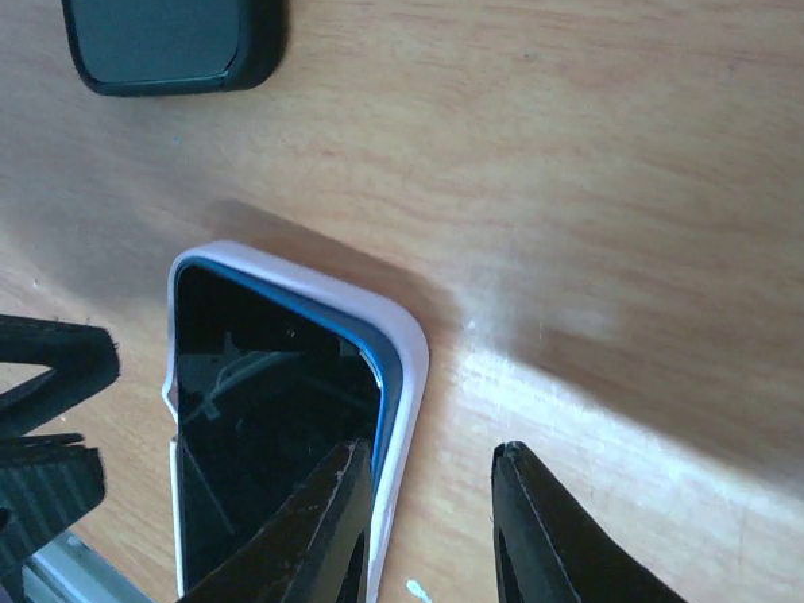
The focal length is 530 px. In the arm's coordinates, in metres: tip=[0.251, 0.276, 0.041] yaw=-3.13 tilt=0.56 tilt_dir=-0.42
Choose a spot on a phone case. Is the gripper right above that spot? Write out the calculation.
Phone case: at (154, 27)
Where the gripper would land: (498, 402)
Offset right in the image ≈ -0.088 m
Offset up in the image ≈ 0.087 m
Image right, in the arm's axes = (cos(yaw), sin(yaw)) = (cos(-3.13), sin(-3.13)) = (-1.000, -0.012)
Image up, in the arm's axes = (-sin(yaw), cos(yaw)) = (0.012, -1.000)
Move = offset right · image right + offset up · image up = -0.088 · (-1.000, -0.012) + 0.087 · (0.012, -1.000) = (0.089, -0.086) m
Target = tip + move = (0.251, 0.276) + (0.089, -0.086) = (0.340, 0.190) m
Distance to move = √(0.089² + (-0.086)²) = 0.124 m
Lined up (within 0.02 m)? 0.124 ≥ 0.02, so no
